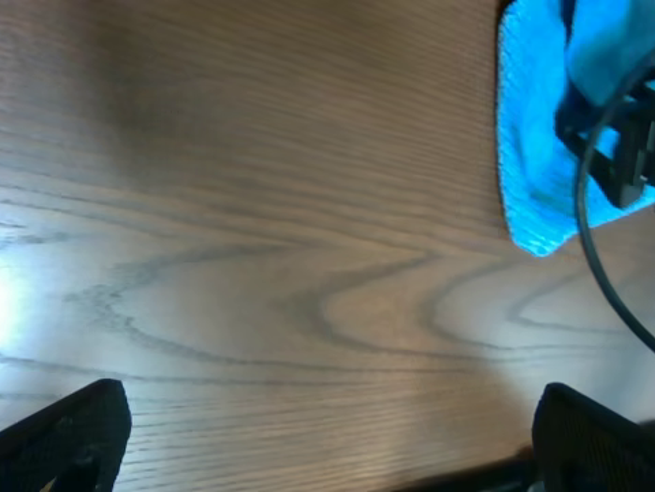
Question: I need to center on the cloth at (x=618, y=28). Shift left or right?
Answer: right

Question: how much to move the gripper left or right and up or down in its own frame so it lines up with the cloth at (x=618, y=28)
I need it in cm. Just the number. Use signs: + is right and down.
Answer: [20.8, -7.5]

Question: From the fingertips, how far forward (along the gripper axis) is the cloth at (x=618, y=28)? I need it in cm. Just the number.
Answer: 28.0

